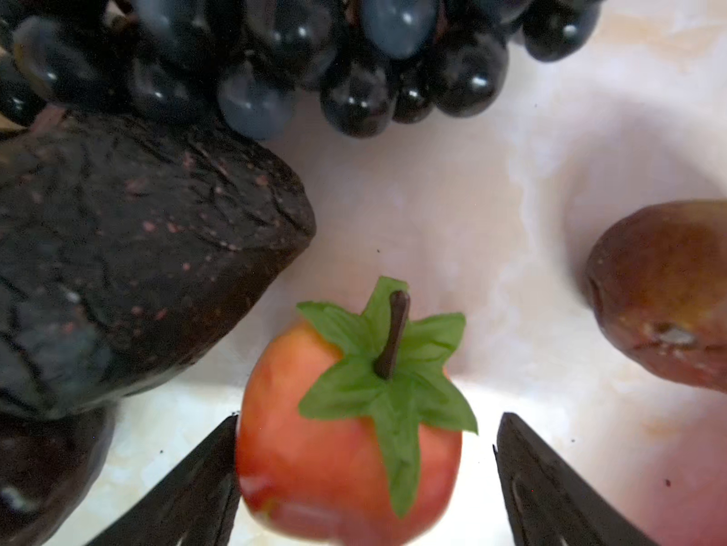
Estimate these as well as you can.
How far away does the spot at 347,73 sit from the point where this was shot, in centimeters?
6.5cm
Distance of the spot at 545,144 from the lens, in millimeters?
99mm
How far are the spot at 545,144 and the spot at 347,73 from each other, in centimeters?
7.2cm
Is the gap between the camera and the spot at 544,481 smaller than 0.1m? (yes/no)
yes
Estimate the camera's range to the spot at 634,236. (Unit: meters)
0.084m
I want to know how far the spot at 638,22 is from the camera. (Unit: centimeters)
9.3cm
